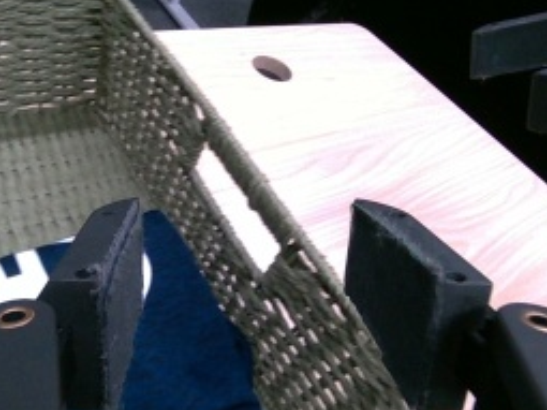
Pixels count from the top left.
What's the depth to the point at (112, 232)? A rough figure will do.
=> Roughly 3 in from the viewpoint.
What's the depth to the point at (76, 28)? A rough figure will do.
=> Roughly 13 in from the viewpoint.
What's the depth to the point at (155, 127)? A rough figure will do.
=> Roughly 12 in from the viewpoint.
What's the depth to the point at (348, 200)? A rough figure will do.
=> Roughly 18 in from the viewpoint.
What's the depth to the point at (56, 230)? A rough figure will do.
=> Roughly 12 in from the viewpoint.
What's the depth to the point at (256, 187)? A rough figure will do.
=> Roughly 9 in from the viewpoint.
